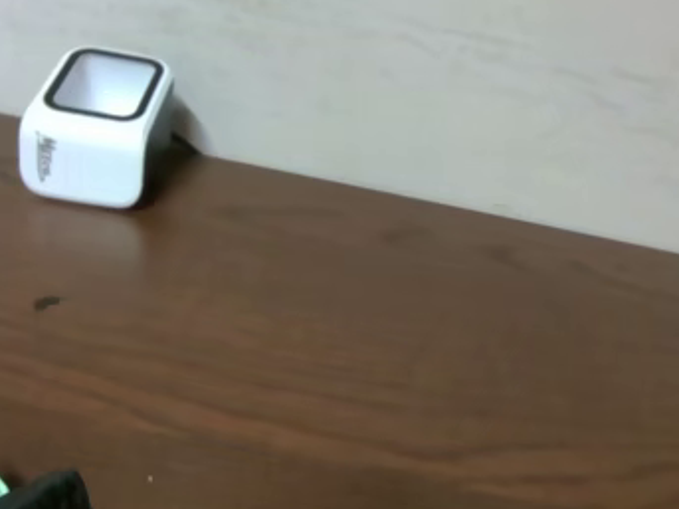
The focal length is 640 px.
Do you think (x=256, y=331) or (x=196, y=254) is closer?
(x=256, y=331)

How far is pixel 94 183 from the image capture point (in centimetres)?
49.6

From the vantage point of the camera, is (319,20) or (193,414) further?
(319,20)

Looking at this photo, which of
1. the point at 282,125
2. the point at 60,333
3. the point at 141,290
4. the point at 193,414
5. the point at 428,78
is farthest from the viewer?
the point at 282,125

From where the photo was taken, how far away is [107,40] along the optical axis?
593 mm

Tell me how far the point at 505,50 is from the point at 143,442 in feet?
1.393

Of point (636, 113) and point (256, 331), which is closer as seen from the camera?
point (256, 331)

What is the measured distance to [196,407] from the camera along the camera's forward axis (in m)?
0.336

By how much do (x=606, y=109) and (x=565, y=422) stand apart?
1.031 ft

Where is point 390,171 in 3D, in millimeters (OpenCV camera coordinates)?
(50, -78, 610)

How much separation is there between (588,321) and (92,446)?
34.5cm

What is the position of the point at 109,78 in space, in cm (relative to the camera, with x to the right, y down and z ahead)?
(-17.9, -13.8, 53.3)

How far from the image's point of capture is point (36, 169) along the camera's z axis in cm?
49.5

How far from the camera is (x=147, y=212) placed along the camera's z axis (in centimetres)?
51.4

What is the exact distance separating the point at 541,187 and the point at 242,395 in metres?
0.372

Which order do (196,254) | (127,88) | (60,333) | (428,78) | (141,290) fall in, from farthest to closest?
(428,78) > (127,88) > (196,254) > (141,290) > (60,333)

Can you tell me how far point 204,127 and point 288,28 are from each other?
0.122 m

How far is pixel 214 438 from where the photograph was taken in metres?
0.319

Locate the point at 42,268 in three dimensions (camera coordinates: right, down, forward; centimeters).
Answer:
(-18.6, 0.9, 42.5)

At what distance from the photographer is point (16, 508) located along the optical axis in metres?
0.081

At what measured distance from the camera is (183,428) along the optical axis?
12.66 inches

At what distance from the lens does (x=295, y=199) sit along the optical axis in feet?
1.880

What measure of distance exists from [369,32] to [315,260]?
21.0cm
